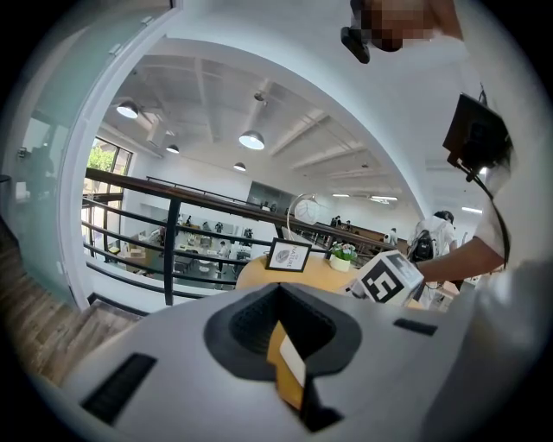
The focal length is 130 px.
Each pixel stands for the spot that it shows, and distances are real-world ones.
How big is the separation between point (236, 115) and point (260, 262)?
4.30 metres

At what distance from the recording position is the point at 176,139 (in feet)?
12.24

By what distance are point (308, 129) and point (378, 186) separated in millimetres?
3486

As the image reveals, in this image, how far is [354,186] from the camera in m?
5.08

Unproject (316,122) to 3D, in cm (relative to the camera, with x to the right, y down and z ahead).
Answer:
(95.3, -236.4, 261.6)

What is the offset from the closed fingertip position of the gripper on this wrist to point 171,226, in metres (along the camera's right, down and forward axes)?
(-0.635, -0.016, 0.540)

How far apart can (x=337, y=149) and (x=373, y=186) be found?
223.8 centimetres

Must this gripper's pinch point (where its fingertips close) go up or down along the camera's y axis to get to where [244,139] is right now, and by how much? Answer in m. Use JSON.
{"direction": "up", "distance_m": 1.533}

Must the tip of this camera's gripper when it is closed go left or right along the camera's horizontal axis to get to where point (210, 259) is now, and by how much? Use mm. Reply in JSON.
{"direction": "left", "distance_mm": 437}

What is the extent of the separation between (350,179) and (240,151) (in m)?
4.70

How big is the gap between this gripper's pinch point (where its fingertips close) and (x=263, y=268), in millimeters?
463

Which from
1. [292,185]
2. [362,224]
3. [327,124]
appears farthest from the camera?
[292,185]

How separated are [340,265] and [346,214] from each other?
18.832 feet

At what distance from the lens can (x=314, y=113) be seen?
2445 mm

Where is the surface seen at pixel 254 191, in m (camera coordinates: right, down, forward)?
(-1.063, -1.382, 6.014)

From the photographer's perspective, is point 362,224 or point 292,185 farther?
point 292,185

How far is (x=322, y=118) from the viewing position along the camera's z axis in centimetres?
247.3

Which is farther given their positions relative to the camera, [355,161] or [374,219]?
[374,219]

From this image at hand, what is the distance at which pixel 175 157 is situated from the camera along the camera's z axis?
4.27 metres

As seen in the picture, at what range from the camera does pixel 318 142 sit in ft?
11.90

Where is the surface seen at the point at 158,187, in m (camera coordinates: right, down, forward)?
(-0.679, -0.188, 0.583)

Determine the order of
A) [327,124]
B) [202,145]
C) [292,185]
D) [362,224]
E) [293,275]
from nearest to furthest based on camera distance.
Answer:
[293,275] → [327,124] → [202,145] → [362,224] → [292,185]

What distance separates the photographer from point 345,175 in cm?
456.2

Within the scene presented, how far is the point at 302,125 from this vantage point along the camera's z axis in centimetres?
312.7

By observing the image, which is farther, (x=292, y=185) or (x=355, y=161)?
(x=292, y=185)

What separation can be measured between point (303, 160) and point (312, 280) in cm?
539.1

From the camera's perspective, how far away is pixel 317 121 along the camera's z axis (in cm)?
258.8
